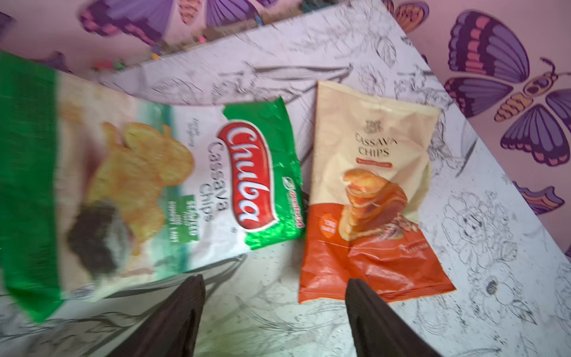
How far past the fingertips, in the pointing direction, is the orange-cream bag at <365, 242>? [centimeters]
12.3 centimeters.
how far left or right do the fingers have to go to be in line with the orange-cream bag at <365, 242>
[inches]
Right: 4.4 inches.
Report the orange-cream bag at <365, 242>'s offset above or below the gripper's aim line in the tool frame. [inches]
Down: 3.7 inches.
